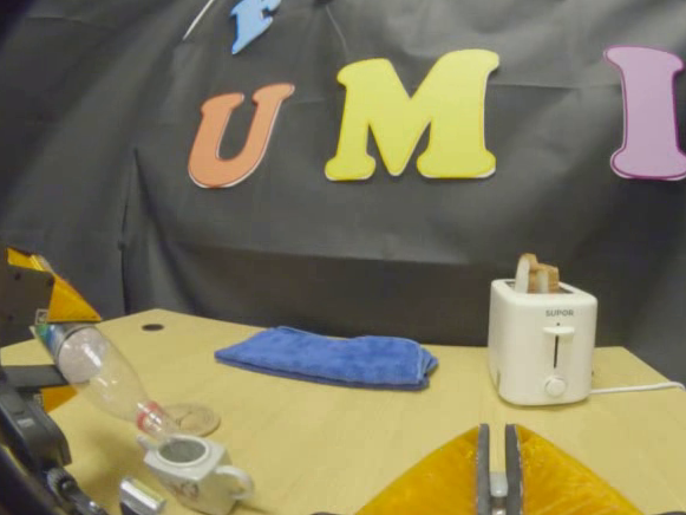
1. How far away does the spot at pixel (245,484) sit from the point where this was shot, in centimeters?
25.0 cm.
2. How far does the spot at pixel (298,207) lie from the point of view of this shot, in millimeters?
909 mm.
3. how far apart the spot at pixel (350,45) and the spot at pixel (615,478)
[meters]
1.095 m.
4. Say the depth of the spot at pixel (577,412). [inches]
15.3 in.
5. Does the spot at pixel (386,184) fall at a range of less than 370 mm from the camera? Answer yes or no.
No.
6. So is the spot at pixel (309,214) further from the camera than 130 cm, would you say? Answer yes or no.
No.
